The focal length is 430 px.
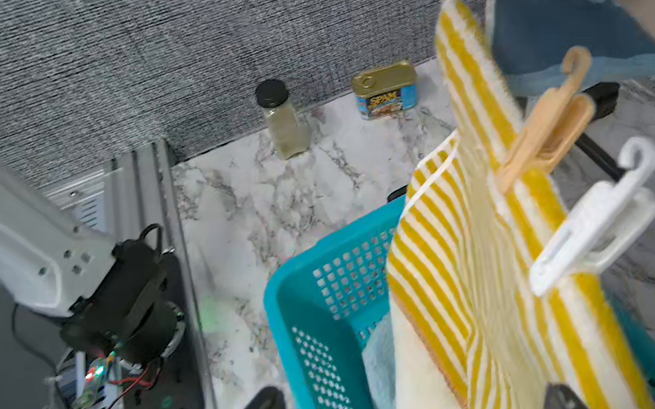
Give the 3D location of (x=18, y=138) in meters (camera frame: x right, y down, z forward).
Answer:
(-0.406, -0.088, 0.675)

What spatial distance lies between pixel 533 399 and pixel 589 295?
5.8 centimetres

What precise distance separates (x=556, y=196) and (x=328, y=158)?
48.8 centimetres

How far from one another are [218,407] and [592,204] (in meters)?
0.442

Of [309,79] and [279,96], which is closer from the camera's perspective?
[279,96]

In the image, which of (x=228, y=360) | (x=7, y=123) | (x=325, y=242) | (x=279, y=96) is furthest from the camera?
(x=7, y=123)

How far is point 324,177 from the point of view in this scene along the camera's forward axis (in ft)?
2.058

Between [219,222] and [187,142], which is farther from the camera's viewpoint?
[187,142]

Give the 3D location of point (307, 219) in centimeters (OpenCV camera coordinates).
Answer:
(-2.1, 1.7, 59.0)

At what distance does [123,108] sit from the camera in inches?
27.17

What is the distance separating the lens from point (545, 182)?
6.96 inches

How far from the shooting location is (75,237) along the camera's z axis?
41.0 cm

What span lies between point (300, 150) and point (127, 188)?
0.825 ft

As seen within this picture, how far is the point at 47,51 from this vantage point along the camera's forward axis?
611 millimetres

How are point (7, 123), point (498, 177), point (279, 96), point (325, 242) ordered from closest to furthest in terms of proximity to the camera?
point (498, 177)
point (325, 242)
point (279, 96)
point (7, 123)

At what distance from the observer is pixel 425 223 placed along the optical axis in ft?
1.145

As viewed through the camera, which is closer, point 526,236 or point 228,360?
point 526,236

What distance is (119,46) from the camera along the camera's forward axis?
630 mm

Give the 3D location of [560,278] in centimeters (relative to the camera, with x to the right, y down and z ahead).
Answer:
(8.4, 2.5, 14.2)

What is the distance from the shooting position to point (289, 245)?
22.58 inches

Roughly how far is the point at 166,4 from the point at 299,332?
0.451 m

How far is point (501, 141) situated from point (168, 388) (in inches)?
17.04

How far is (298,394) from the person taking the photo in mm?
357
